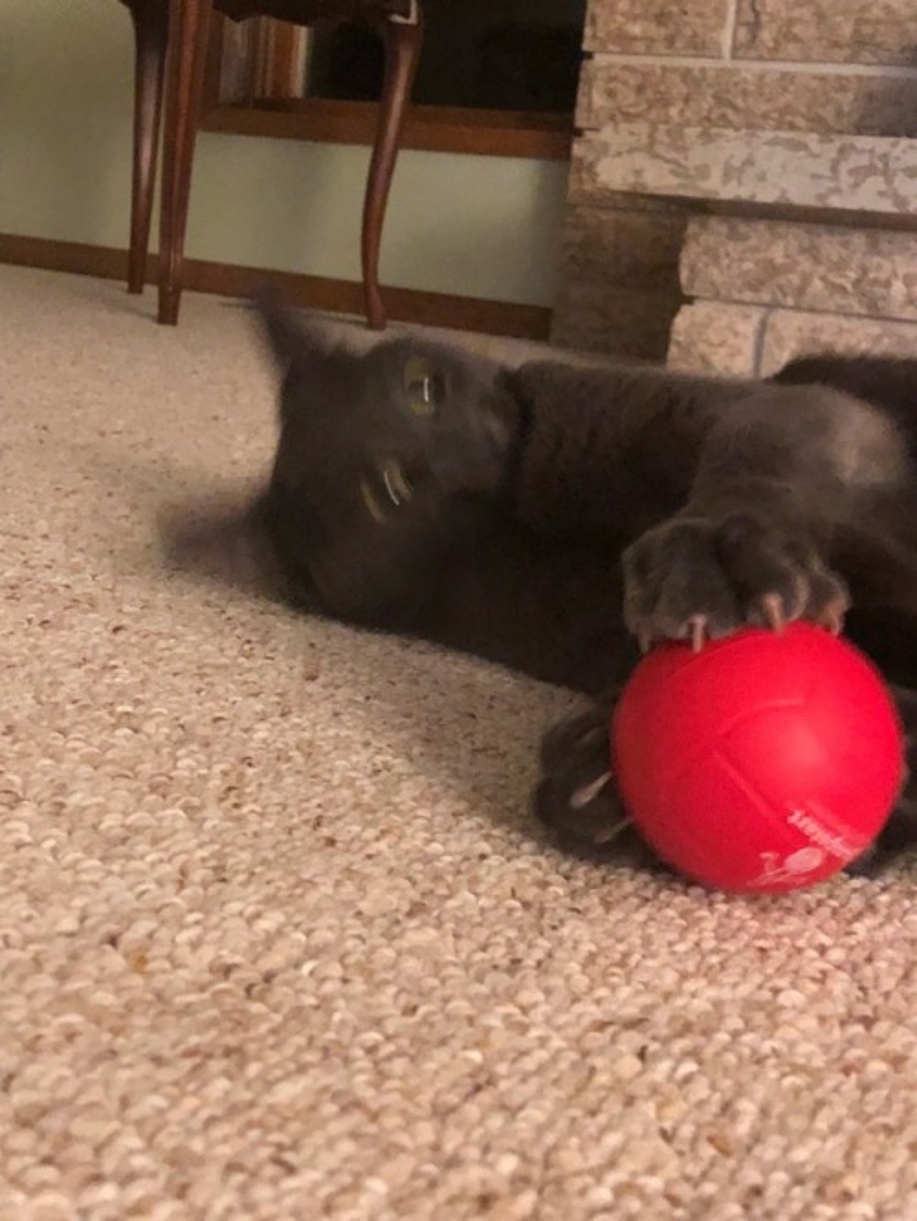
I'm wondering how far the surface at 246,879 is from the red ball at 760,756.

Approx. 0.120 m

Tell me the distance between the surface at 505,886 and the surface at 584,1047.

Approx. 0.058 m

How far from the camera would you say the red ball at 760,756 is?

Approx. 0.459 m

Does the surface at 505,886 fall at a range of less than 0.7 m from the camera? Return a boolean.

True

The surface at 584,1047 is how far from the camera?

Approx. 0.429 m

